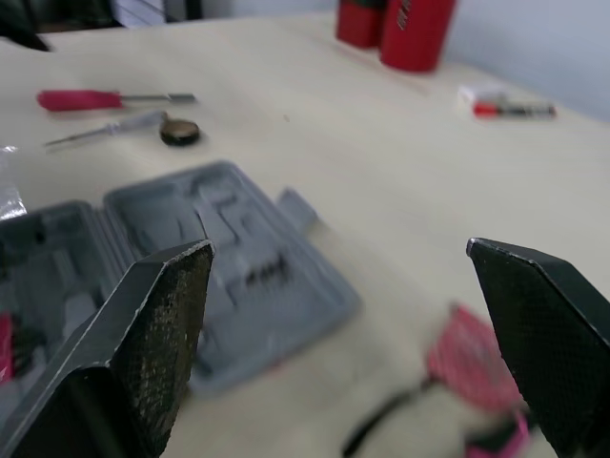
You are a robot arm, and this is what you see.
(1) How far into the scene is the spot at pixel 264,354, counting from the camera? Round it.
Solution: 0.22 m
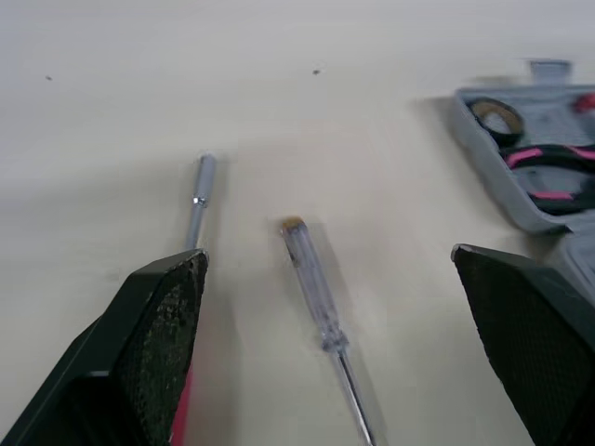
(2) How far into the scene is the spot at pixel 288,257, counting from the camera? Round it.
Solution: 0.17 m
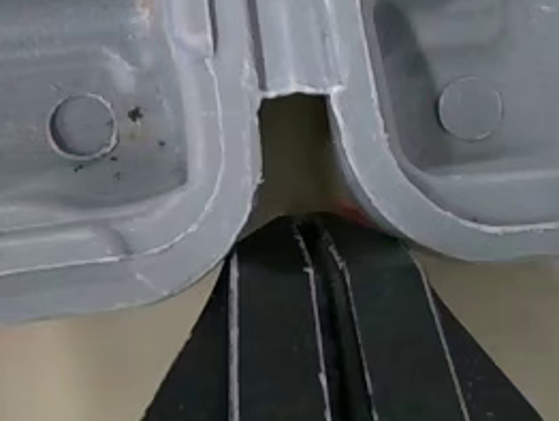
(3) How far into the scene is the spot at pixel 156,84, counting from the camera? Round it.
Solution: 0.11 m
